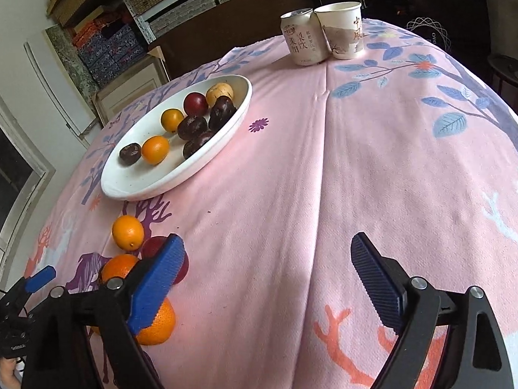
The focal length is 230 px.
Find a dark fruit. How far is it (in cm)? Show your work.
Location: (192, 126)
Edge pixels: (178, 135), (204, 118)
Size in pixels = sqrt((204 - 178)^2 + (135 - 118)^2) = 31 px
Real size ≈ 4.1 cm
Depth = focal length * real size / size in pixels = 230 * 4.1 / 31 = 30.4 cm
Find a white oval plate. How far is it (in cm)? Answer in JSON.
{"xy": [140, 180], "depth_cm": 27.8}
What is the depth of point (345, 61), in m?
0.306
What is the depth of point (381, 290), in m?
0.073
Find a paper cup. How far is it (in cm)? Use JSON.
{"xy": [340, 21], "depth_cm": 26.2}
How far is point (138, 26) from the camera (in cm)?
94.1
